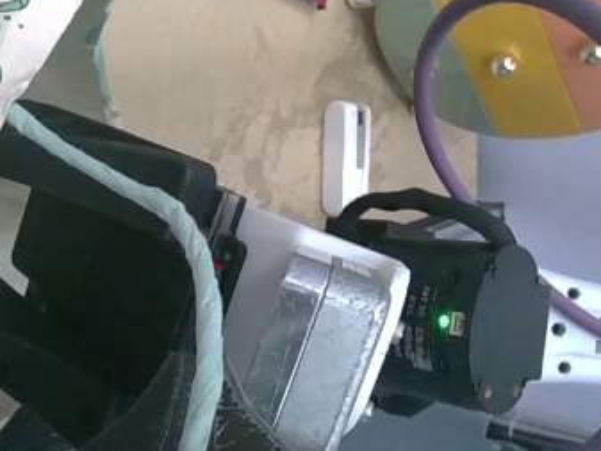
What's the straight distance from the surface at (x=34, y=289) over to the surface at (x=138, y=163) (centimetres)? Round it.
7 cm
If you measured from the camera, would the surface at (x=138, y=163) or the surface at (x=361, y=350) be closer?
the surface at (x=361, y=350)
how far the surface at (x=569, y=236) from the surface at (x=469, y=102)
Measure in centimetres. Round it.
30 cm
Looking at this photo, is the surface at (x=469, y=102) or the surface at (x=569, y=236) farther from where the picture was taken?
the surface at (x=569, y=236)
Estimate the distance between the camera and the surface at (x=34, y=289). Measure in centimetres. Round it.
23 cm
